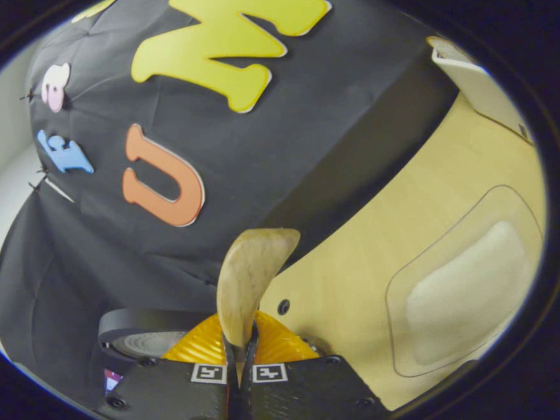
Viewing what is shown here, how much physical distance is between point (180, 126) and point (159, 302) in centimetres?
80.2

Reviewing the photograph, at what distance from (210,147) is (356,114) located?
0.310 metres

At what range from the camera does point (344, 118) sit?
34.2cm

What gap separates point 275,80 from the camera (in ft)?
0.996

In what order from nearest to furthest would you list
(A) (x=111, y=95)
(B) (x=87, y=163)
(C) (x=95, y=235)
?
(A) (x=111, y=95), (B) (x=87, y=163), (C) (x=95, y=235)

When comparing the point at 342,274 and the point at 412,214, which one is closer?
the point at 412,214

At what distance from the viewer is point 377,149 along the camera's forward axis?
0.392 metres

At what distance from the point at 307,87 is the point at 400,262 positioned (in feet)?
1.242

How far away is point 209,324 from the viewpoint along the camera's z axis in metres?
0.100

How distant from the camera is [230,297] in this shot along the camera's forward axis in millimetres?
85

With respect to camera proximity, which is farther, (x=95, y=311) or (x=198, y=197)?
(x=95, y=311)

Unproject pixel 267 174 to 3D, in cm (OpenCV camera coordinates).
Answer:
(-2.5, -9.0, 45.7)

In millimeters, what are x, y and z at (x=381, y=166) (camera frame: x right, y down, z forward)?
(235, -117, 427)

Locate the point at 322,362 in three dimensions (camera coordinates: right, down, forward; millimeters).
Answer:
(23, 70, 64)

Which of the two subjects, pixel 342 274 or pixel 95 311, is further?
pixel 95 311

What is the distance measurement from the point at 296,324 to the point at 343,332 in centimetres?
16.2

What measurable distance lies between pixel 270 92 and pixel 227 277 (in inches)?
14.36

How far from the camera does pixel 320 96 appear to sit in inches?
12.55

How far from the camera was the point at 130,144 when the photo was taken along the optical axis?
424 millimetres

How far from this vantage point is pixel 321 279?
1.609 ft

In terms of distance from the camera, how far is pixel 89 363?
402 mm

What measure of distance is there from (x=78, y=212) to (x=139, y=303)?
1.840 ft

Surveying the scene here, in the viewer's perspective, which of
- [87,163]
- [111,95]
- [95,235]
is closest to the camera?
[111,95]
